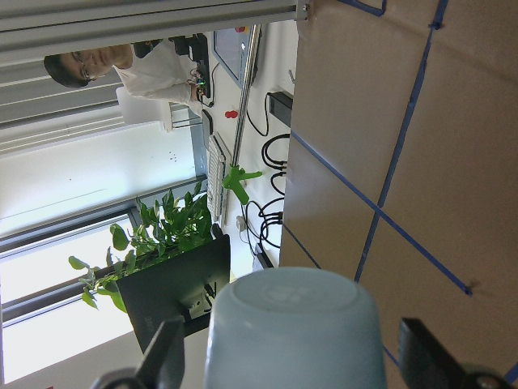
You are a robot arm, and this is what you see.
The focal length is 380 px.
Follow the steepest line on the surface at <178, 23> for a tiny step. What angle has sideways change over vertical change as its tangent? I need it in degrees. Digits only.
2
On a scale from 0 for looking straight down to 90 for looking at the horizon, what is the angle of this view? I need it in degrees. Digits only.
68
